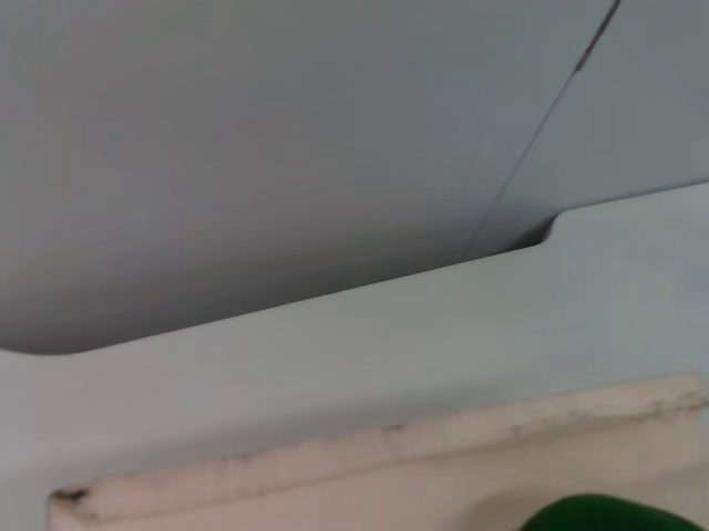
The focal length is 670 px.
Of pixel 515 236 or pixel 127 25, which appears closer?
pixel 127 25

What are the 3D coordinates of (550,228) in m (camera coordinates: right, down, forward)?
(0.153, -0.030, 0.510)

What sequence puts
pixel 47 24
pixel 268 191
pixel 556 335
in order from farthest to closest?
1. pixel 556 335
2. pixel 268 191
3. pixel 47 24

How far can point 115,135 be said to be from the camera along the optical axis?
0.952 feet

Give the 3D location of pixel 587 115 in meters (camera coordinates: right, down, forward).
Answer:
(0.150, -0.096, 0.424)

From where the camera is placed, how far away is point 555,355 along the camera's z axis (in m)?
0.452

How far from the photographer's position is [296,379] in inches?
16.51

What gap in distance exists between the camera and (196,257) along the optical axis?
392mm

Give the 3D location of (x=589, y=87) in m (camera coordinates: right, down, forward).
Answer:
(0.144, -0.107, 0.404)

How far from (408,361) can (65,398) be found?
0.678 feet

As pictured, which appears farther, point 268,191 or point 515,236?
point 515,236

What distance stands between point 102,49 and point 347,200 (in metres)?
0.170

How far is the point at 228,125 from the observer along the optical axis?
30.6cm

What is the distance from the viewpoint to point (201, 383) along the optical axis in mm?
411

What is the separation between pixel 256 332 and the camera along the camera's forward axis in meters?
0.427

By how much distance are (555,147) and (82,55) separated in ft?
0.969

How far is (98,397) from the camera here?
1.311 feet

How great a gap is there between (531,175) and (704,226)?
21.5 cm

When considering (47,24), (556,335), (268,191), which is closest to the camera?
(47,24)

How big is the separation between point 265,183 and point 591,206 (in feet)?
0.955

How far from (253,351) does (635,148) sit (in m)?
0.307

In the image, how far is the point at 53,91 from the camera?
0.854 ft

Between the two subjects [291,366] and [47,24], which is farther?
[291,366]
